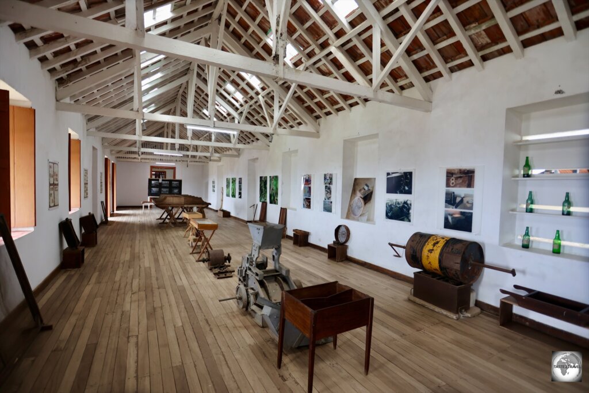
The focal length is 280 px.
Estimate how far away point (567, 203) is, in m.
3.56
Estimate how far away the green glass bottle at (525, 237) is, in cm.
388.7
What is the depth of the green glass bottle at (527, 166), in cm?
399.0
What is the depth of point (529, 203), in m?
3.96
